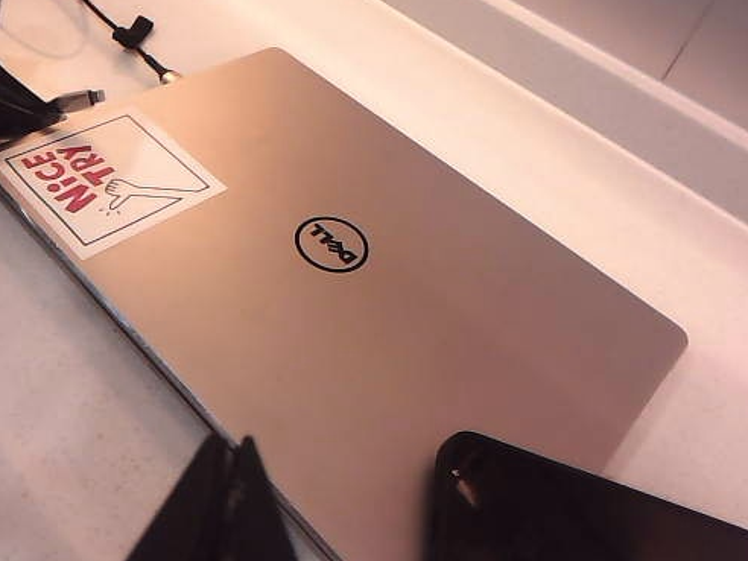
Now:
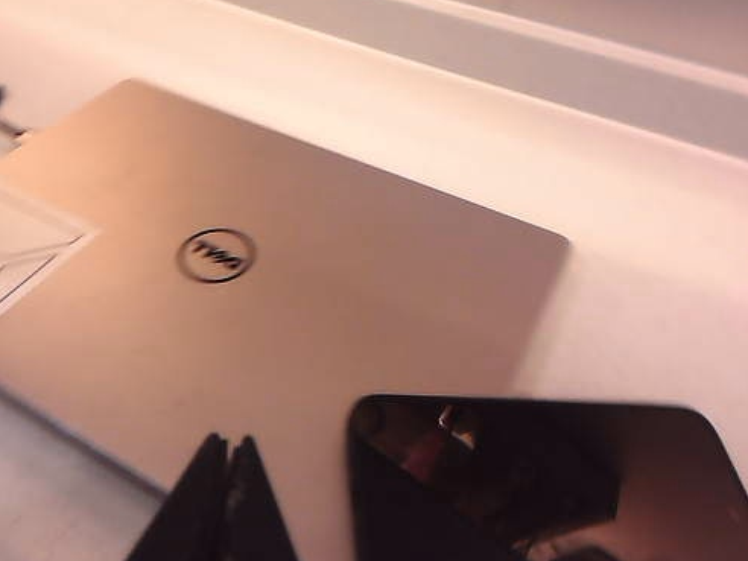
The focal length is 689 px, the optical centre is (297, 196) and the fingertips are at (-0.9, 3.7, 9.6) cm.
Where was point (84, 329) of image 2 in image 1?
[196, 277]
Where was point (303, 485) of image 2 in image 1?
[380, 500]
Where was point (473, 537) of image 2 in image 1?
out of view
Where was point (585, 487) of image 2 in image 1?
out of view
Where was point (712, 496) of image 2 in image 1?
out of view
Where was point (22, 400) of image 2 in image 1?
[126, 326]
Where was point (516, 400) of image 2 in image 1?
[603, 480]
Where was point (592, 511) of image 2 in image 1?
out of view
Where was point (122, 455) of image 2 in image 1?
[208, 408]
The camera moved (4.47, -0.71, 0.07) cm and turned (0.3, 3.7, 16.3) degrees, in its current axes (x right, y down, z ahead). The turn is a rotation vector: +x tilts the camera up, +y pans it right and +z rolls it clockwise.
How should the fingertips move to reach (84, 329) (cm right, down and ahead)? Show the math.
Match in image 1: (196, 277)
Lens distortion: small
Corrected for the turn = (196, 277) rotated by (-0.3, -3.7, -16.3) degrees = (178, 313)
Shift in x = 178 - 84 = 94 px
Pixels from centre = 178 - 297 = -119 px
Depth = (focal length · move right - pixels from centre · move ahead) / shift = (689 · 4.47 - (-119) · 0.07) / 94 = (3079.83 - (-8.33)) / 94 = 3088.16 / 94 = 32.9 cm
Right of the camera = (x - centre x) · depth / focal length = (84 - 297) · 32.9 / 689 = -10.2 cm
Down from the camera = (y - centre y) · depth / focal length = (329 - 196) · 32.9 / 689 = 6.4 cm
Offset = (right, down, depth) - fingertips = (-10.2, 6.4, 32.9) - (-0.9, 3.7, 9.6) = (-9.3, 2.7, 23.3) cm
Would closing now pinch that exact spot? no
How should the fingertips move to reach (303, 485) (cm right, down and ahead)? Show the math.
Match in image 1: (380, 500)
Lens distortion: small
Corrected for the turn = (380, 500) rotated by (-0.3, -3.7, -16.3) degrees = (418, 472)
Shift in x = 418 - 303 = 115 px
Pixels from centre = 418 - 297 = 121 px
Depth = (focal length · move right - pixels from centre · move ahead) / shift = (689 · 4.47 - 121 · 0.07) / 115 = (3079.83 - 8.47) / 115 = 3071.36 / 115 = 26.7 cm
Right of the camera = (x - centre x) · depth / focal length = (303 - 297) · 26.7 / 689 = 0.2 cm
Down from the camera = (y - centre y) · depth / focal length = (485 - 196) · 26.7 / 689 = 11.2 cm
Offset = (right, down, depth) - fingertips = (0.2, 11.2, 26.7) - (-0.9, 3.7, 9.6) = (1.1, 7.5, 17.1) cm
Would closing now pinch that exact spot? no
